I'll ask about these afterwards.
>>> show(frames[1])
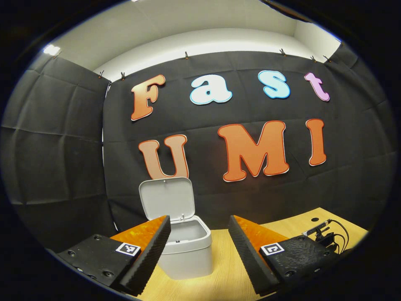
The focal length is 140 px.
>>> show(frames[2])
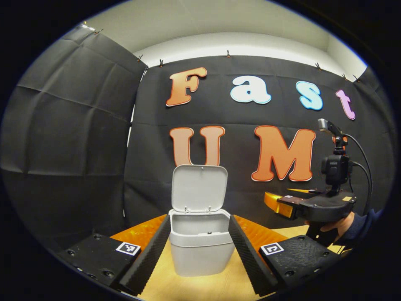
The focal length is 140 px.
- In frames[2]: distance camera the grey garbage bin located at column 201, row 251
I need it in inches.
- 10.9 inches
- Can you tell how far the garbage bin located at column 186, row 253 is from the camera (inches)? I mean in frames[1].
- 11.4 inches
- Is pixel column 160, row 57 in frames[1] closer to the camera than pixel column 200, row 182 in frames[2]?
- no
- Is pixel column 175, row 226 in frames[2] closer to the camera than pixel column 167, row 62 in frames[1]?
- yes
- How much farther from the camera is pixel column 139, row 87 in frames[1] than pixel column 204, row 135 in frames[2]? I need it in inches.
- 5.9 inches
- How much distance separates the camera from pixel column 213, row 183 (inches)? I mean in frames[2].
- 19.9 inches
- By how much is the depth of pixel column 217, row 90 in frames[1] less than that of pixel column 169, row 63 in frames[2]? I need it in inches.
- 9.0 inches
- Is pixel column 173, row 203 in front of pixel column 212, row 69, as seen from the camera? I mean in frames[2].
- yes
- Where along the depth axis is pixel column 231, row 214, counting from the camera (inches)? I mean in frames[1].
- 28.3 inches
